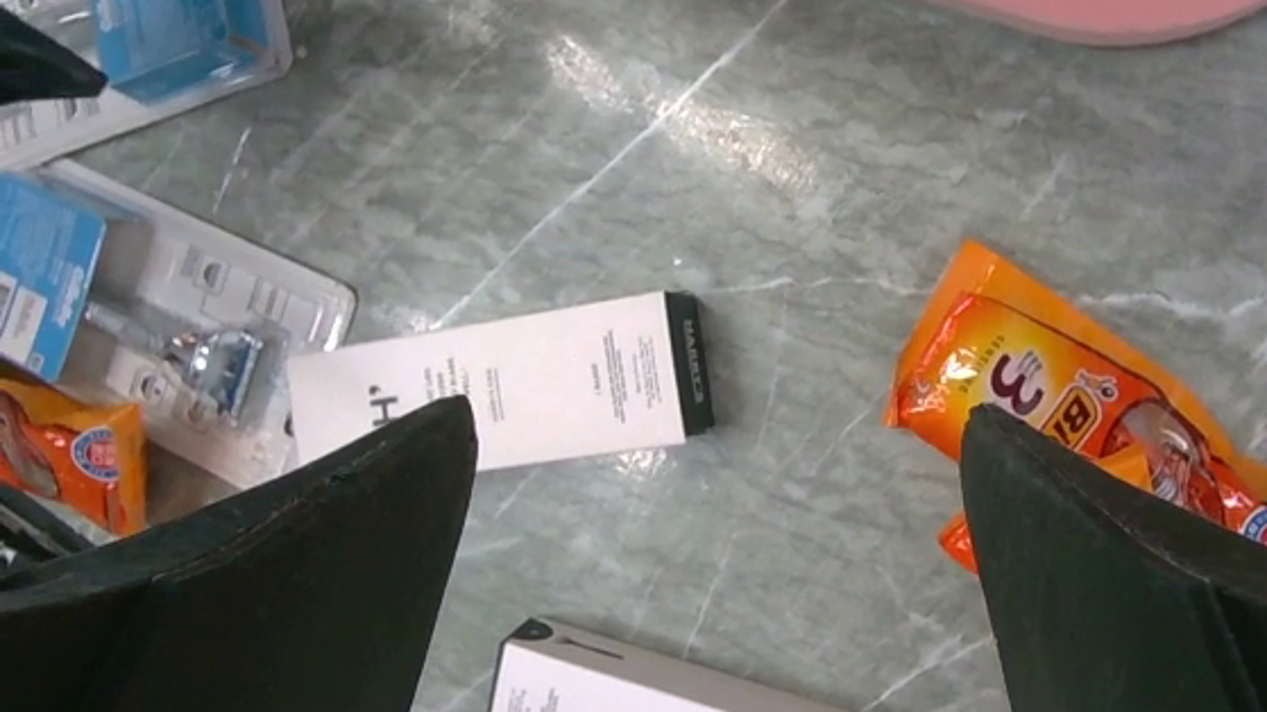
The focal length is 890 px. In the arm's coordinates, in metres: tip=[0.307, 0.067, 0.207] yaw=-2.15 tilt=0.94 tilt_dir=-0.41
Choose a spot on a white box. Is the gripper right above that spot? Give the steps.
White box: pixel (606, 377)
Where the gripper would land: (852, 380)
Offset right in the picture: about -0.086 m
Offset up in the picture: about 0.001 m
Picture right, in the arm's axes = (cos(yaw), sin(yaw)) = (cos(-2.15), sin(-2.15)) = (-0.547, -0.837)
Picture up, in the arm's axes = (-sin(yaw), cos(yaw)) = (0.837, -0.547)
Move = offset right * picture right + offset up * picture up = -0.086 * (-0.547, -0.837) + 0.001 * (0.837, -0.547) = (0.048, 0.071) m
New position = tip + move = (0.307, 0.067) + (0.048, 0.071) = (0.355, 0.138) m
Distance to move = sqrt(0.048^2 + 0.071^2) = 0.086 m
Lined up (within 0.02 m)? 0.086 >= 0.02, so no
